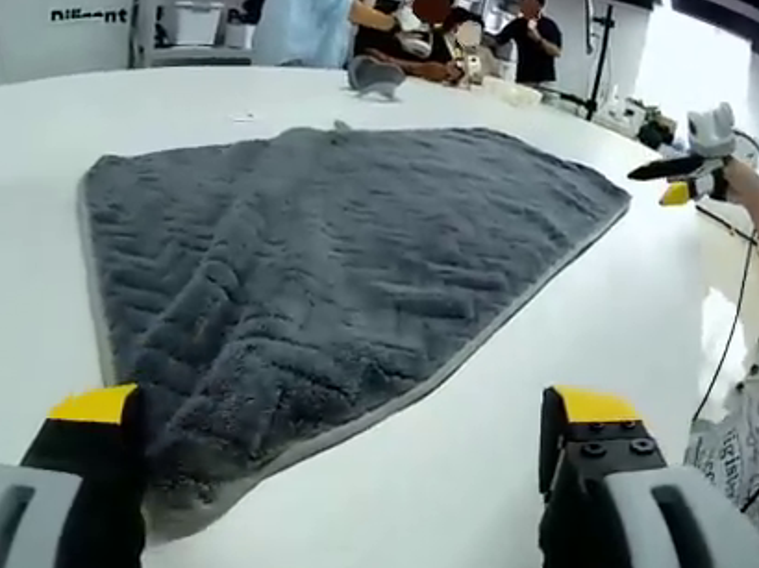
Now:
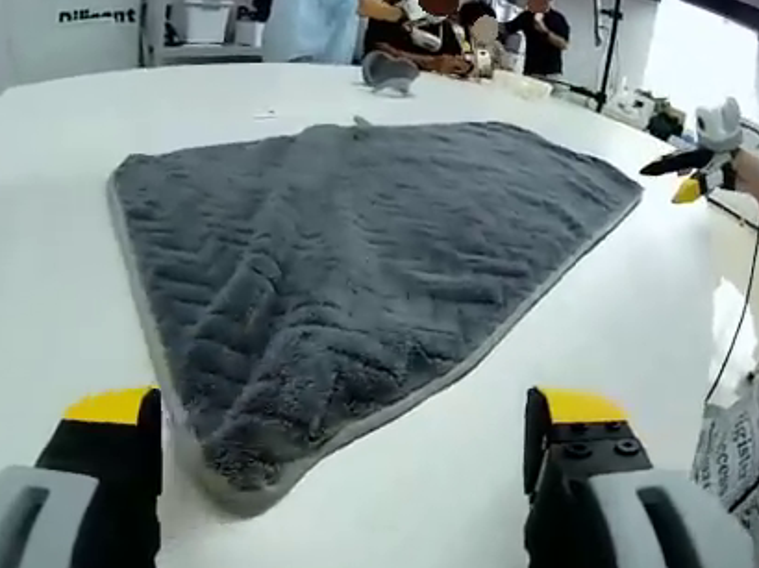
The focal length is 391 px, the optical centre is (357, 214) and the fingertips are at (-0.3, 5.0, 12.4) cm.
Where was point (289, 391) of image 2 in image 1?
[226, 408]
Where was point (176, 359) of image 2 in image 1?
[123, 368]
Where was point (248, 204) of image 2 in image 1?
[214, 209]
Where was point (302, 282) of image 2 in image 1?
[257, 292]
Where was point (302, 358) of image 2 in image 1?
[244, 373]
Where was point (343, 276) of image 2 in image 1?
[301, 287]
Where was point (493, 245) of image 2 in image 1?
[468, 255]
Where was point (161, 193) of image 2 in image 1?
[126, 196]
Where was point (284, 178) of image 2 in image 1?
[252, 183]
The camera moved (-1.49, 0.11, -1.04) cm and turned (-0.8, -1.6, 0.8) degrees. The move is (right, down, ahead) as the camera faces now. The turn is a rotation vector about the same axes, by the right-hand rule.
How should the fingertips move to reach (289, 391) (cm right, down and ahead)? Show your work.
In image 1: (226, 408)
Lens distortion: too large to triangulate
Estimated depth ≈ 12.6 cm
Right of the camera ≈ -2.4 cm
Down from the camera ≈ 6.2 cm
From the fingertips = (right, down, depth) - fingertips = (-2.4, 6.2, 12.6) - (-0.3, 5.0, 12.4) = (-2.1, 1.2, 0.2) cm
Between the fingers? maybe
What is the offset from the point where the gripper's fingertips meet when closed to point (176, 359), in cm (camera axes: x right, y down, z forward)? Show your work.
In image 1: (123, 368)
Lens distortion: too large to triangulate
Estimated depth ≈ 14.3 cm
Right of the camera ≈ -7.6 cm
Down from the camera ≈ 6.1 cm
From the fingertips = (right, down, depth) - fingertips = (-7.6, 6.1, 14.3) - (-0.3, 5.0, 12.4) = (-7.3, 1.1, 1.9) cm
Between the fingers? no
